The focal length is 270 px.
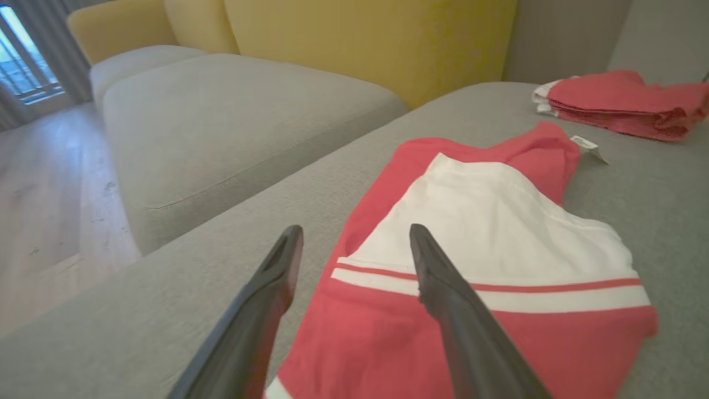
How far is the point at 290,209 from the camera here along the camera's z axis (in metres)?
0.246

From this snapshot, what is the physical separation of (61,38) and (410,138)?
336.9cm

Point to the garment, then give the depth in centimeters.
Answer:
(498, 233), 15.5 centimeters

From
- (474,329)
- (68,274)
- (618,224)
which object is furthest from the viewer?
(68,274)

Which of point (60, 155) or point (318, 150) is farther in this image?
point (60, 155)

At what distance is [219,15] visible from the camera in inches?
47.21

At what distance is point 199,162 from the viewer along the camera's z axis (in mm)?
401

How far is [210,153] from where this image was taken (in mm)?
414

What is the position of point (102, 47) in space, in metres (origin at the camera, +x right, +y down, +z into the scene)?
(-1.703, -1.110, 1.725)

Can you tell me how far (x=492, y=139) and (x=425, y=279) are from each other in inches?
10.31

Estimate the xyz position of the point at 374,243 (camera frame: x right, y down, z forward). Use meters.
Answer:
(0.012, 0.020, 0.167)

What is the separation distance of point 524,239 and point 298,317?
13.7cm

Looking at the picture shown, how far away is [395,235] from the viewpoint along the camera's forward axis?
16.7cm

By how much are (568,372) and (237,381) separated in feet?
0.438

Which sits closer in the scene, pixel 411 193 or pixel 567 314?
pixel 567 314

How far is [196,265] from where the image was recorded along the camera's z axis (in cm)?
21.0

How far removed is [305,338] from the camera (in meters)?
0.135

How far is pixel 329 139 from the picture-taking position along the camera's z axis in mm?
470
